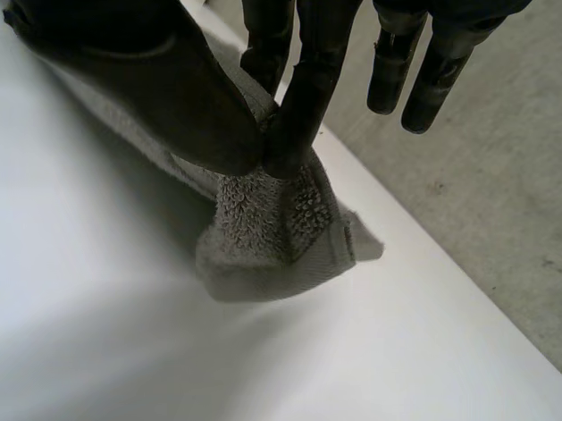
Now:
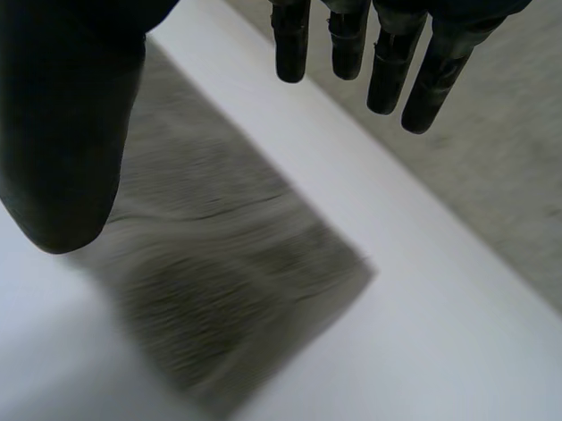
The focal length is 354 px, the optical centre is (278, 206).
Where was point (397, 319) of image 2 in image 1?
[394, 356]
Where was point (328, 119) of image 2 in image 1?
[335, 159]
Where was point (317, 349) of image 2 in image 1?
[318, 379]
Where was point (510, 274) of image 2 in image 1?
[504, 322]
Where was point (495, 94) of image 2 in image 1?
[493, 148]
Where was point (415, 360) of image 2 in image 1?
[411, 398]
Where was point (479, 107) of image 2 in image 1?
[477, 159]
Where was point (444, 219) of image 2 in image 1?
[441, 262]
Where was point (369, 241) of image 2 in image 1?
[370, 279]
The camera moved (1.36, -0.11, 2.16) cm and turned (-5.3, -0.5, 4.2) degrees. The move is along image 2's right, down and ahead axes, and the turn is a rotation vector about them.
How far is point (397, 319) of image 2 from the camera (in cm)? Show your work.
Same point in image 1: (394, 356)
Lens distortion: small
Corrected for the turn = (394, 356) rotated by (5.3, 0.5, -4.2) degrees = (403, 311)
Parallax in y = 311 − 319 = -8 px, too small to triangulate
Depth by eye ≈ 35.0 cm
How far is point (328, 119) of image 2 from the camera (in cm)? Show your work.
Same point in image 1: (335, 159)
Lens distortion: small
Corrected for the turn = (335, 159) rotated by (5.3, 0.5, -4.2) degrees = (334, 121)
Parallax in x = 334 − 328 = 6 px, too small to triangulate
Depth by eye ≈ 61.7 cm
